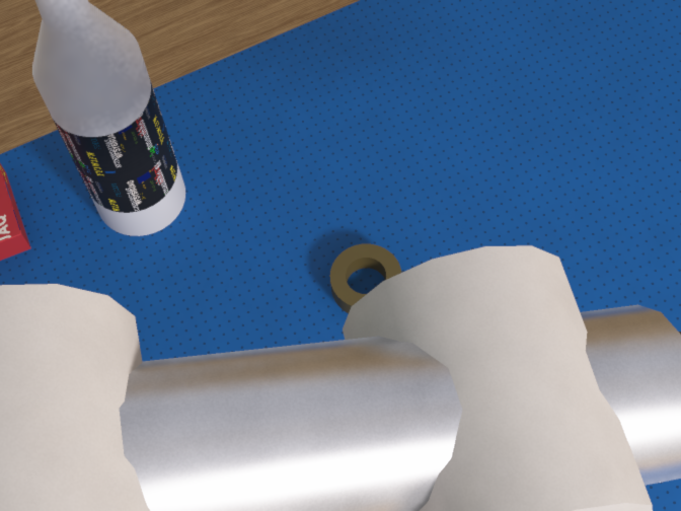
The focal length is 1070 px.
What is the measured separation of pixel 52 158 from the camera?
3.025ft

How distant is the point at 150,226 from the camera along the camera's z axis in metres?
0.875

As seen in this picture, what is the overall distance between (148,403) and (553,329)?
0.482 feet

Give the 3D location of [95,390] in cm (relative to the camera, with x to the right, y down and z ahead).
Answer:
(-7.6, 4.2, 32.9)

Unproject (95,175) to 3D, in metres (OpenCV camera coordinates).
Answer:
(-0.185, -0.060, 0.802)

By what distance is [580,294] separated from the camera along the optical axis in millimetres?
846

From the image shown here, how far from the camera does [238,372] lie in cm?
35.6

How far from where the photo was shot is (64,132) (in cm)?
75.9

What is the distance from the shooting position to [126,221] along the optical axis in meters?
0.862

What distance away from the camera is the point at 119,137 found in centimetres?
75.8

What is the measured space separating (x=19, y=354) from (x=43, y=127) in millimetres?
1751

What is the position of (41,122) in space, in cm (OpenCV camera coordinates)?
(-56.3, -25.1, 199.4)

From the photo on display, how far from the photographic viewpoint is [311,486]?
0.347 m

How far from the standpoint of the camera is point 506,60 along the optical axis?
0.950 meters
